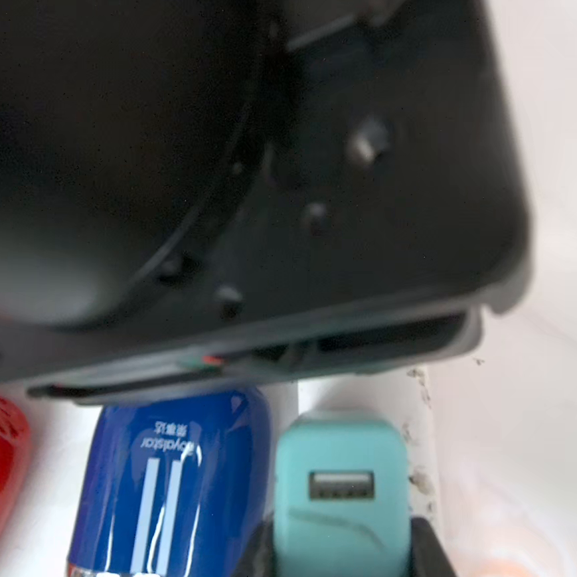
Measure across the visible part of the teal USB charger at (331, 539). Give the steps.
True span ~ 2.3 cm
Edge pixels: (273, 539), (410, 539)
Span in pixels = 410 - 273 = 137 px
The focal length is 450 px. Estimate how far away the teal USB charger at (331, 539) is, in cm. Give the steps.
Depth = focal length * true span / span in pixels = 450 * 2.3 / 137 = 7.6 cm
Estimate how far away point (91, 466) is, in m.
0.128
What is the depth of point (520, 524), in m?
0.158
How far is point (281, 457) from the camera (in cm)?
7.7
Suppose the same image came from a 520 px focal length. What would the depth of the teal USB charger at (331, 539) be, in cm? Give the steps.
Depth = focal length * true span / span in pixels = 520 * 2.3 / 137 = 8.7 cm
